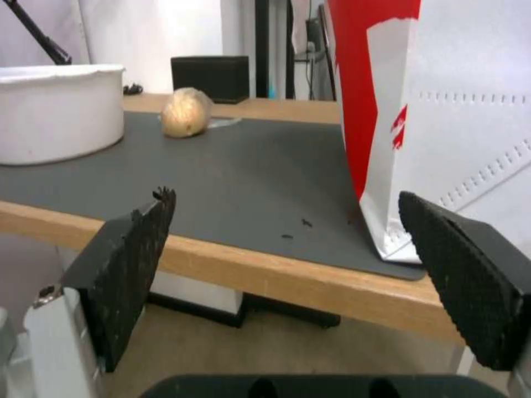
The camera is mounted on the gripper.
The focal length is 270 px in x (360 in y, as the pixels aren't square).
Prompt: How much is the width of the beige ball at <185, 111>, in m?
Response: Approximately 0.092 m.

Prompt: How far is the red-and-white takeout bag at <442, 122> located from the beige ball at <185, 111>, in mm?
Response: Approximately 407 mm.

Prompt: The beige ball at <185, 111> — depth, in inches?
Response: Approximately 19.0 in.

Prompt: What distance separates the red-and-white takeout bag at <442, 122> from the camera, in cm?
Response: Approximately 19.2 cm.

